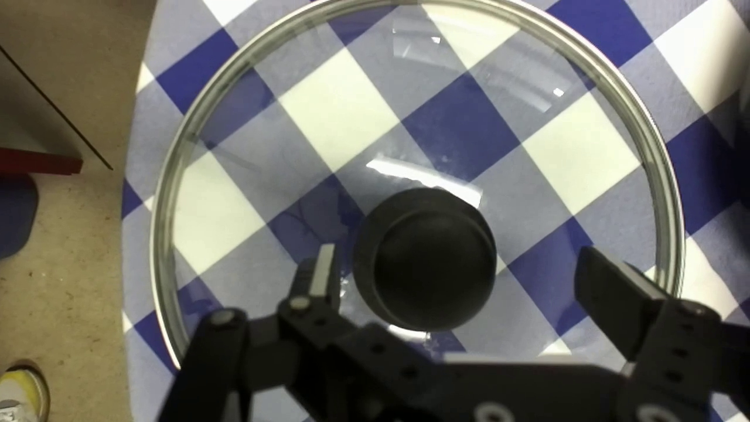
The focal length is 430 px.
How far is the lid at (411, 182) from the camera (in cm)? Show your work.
Real span ~ 24.5 cm
Endpoints: (160, 182), (675, 183)
Span in pixels = sqrt((675 - 160)**2 + (183 - 182)**2) = 515 px
Depth = focal length * real span / span in pixels = 430 * 24.5 / 515 = 20.5 cm
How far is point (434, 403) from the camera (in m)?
0.07
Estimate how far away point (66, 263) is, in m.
0.95
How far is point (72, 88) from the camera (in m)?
0.93
